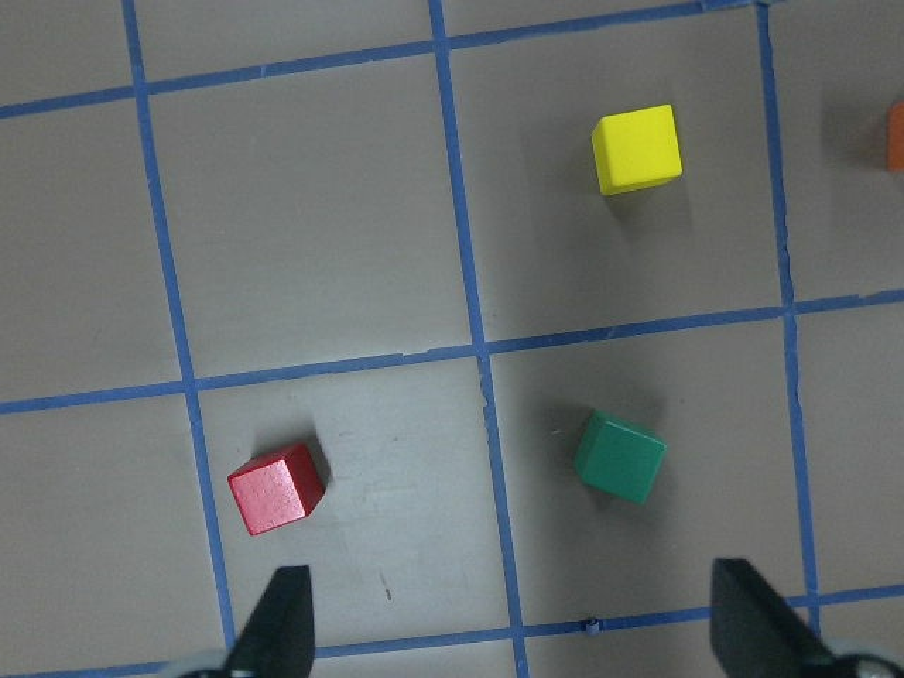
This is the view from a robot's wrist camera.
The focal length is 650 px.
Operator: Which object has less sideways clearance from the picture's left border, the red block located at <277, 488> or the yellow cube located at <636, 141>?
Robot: the red block
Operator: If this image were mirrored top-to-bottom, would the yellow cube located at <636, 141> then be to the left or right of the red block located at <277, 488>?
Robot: right
